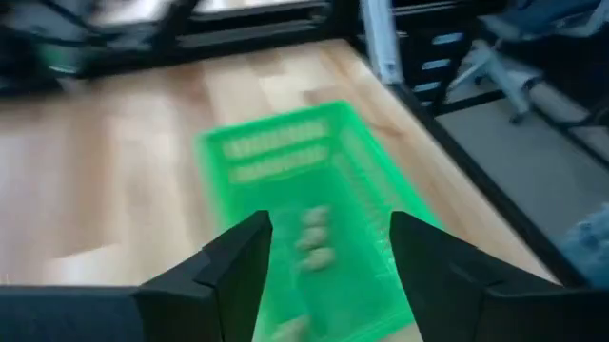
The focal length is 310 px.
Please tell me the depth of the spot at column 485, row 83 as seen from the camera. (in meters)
1.863 m
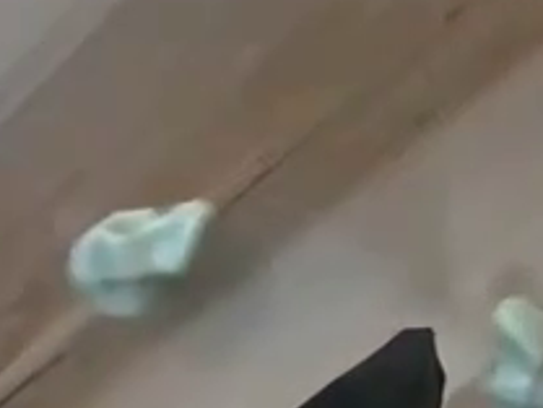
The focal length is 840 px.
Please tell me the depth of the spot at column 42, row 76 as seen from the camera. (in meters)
0.114 m
